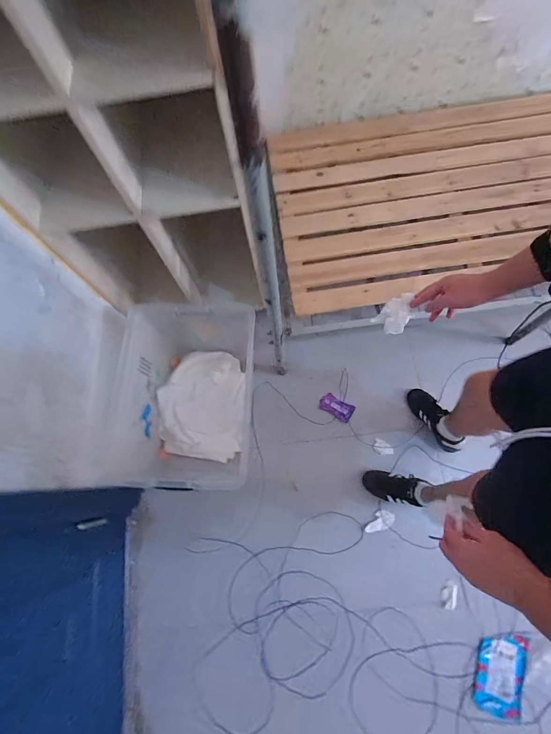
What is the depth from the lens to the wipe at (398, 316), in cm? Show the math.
Edge pixels: (396, 297), (396, 334)
True span across the line of sight ≈ 7.8 cm
Span in the image = 334 - 297 = 37 px
Focal length ≈ 330 px
Depth = focal length * true span / span in the image = 330 * 7.8 / 37 = 69.6 cm
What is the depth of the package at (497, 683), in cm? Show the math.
Edge pixels: (504, 634), (494, 718)
True span across the line of sight ≈ 27.7 cm
Span in the image = sqrt((504 - 494)^2 + (718 - 634)^2) = 85 px
Depth = focal length * true span / span in the image = 330 * 27.7 / 85 = 107.5 cm
